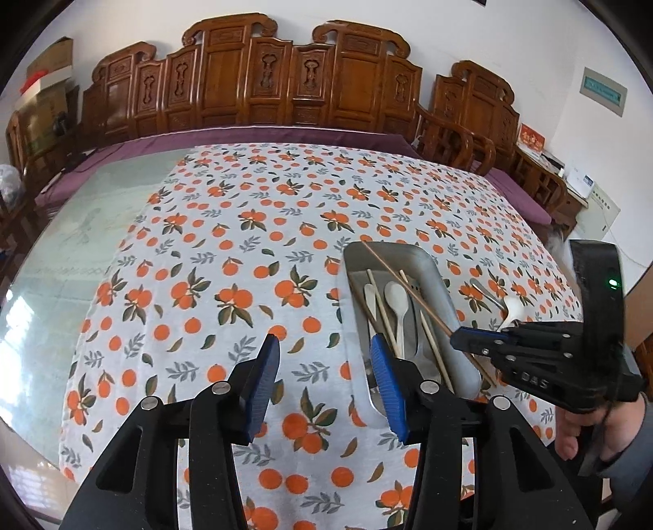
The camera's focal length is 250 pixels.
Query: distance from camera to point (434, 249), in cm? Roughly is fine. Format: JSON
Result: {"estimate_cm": 41}
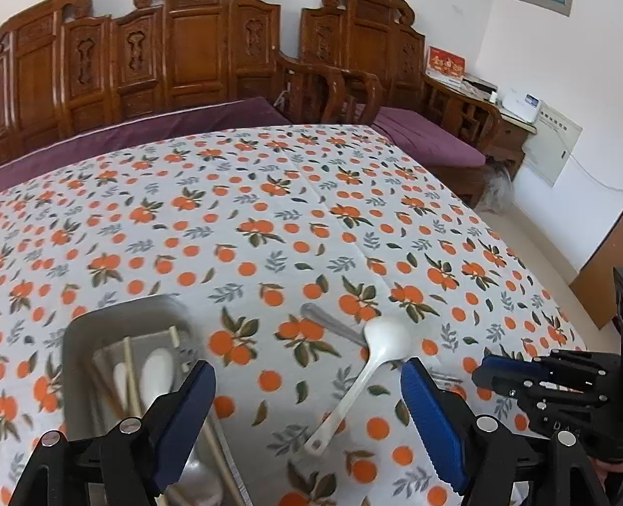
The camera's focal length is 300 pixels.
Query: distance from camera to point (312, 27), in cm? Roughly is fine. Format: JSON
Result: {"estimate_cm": 111}
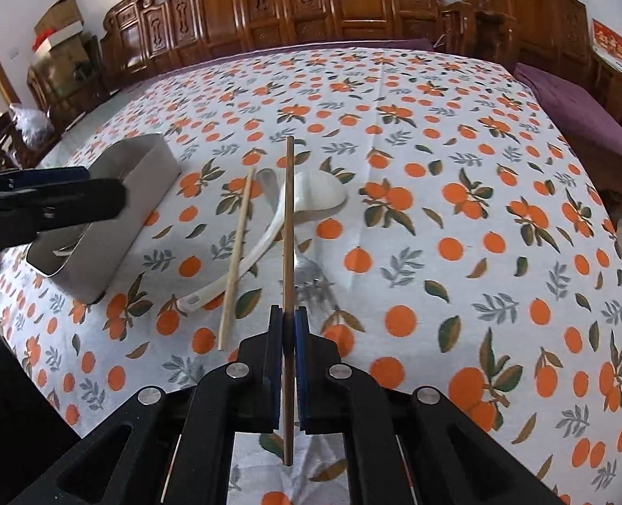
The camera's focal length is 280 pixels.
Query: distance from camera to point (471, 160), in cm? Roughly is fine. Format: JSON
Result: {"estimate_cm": 25}
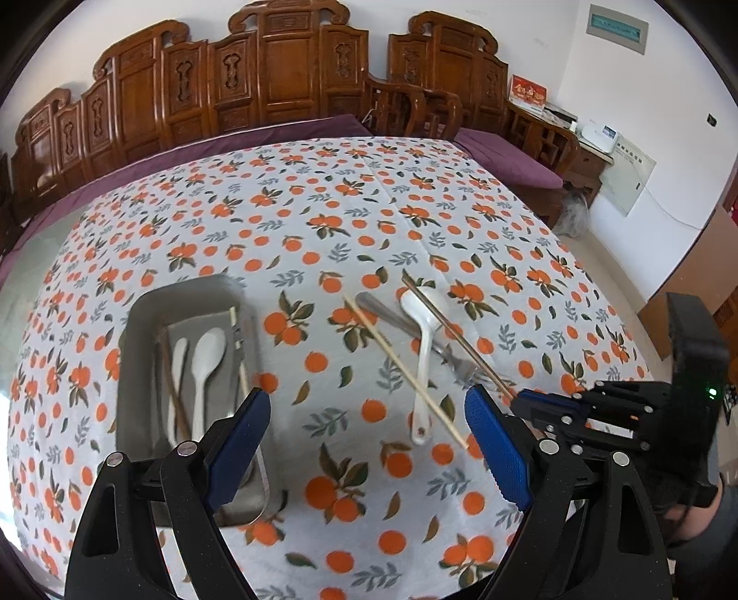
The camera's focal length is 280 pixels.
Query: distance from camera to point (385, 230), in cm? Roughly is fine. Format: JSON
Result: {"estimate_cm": 38}
